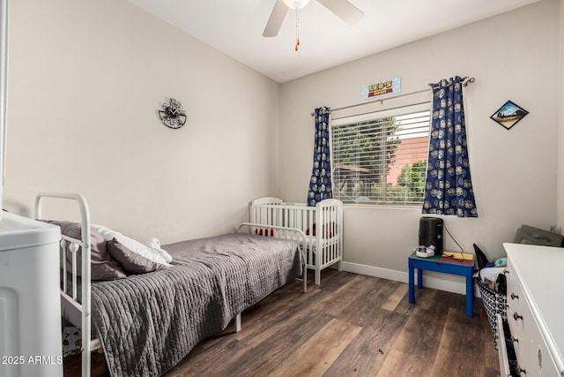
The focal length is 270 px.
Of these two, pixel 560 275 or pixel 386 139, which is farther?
pixel 386 139

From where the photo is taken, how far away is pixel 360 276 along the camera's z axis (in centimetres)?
311

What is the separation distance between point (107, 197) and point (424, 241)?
2779mm

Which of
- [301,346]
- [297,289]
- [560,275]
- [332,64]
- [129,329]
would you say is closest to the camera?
[560,275]

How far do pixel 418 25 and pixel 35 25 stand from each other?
3.01 m

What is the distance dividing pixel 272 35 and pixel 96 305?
2121 millimetres

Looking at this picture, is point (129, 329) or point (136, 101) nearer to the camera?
point (129, 329)

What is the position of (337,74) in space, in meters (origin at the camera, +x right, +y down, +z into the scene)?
(0.69, -1.41, 3.34)

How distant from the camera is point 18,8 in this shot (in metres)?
1.68

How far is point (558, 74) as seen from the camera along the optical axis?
2.14 meters

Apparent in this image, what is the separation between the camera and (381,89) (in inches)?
119

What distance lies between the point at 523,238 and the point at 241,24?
2957 millimetres

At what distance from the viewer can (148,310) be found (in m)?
1.40

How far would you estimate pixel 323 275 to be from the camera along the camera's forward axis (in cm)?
316

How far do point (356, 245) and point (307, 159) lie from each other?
1.26 metres

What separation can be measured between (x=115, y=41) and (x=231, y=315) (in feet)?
7.43

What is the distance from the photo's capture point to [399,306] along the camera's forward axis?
234 cm

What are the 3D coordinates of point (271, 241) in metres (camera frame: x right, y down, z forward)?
(-0.10, 0.51, 2.62)

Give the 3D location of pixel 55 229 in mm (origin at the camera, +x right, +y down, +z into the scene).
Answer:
(-540, 97, 646)

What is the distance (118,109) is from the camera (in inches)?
85.1

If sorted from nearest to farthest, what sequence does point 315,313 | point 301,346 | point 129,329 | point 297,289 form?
point 129,329 → point 301,346 → point 315,313 → point 297,289

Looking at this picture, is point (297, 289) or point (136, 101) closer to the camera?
point (136, 101)

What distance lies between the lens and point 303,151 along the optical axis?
3.64 meters
